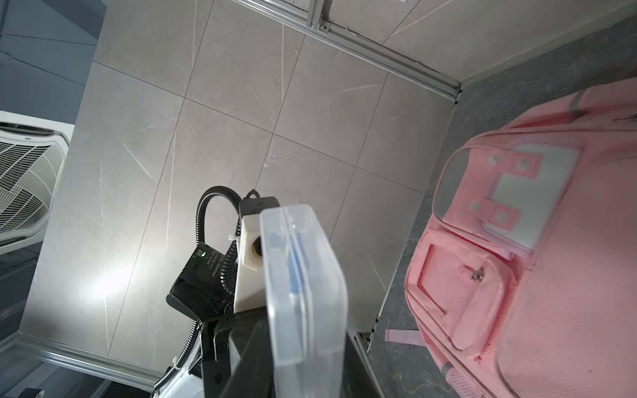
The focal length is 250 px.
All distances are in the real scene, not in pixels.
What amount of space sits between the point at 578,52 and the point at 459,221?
317 mm

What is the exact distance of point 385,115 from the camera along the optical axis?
720 mm

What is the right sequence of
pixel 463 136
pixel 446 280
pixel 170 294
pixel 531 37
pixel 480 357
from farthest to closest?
pixel 463 136
pixel 531 37
pixel 446 280
pixel 480 357
pixel 170 294

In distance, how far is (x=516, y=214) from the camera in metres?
0.29

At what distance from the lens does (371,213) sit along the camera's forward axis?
0.75 meters

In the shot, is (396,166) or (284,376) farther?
(396,166)

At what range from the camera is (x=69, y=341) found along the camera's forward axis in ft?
2.24

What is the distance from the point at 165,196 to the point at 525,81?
0.85 m

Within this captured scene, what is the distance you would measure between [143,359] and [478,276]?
880 mm

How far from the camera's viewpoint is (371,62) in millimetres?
693

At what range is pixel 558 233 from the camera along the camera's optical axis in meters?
0.24

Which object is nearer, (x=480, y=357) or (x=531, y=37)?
(x=480, y=357)

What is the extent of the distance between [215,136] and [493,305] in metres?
0.66

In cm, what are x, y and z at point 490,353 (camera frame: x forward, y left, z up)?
(27.4, -17.4, -14.7)

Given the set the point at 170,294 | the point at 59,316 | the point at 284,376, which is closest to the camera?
the point at 284,376

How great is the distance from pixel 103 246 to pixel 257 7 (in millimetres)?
739

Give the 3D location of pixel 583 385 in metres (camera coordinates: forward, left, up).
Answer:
(0.210, -0.201, -0.132)

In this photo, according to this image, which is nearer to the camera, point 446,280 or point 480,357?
point 480,357

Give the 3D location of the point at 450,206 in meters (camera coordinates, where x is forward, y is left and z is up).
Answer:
(0.383, -0.192, -0.009)

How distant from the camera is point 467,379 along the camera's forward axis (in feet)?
0.99

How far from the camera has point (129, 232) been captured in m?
0.67

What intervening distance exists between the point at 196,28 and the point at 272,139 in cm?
33.4

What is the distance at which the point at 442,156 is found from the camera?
2.159 feet
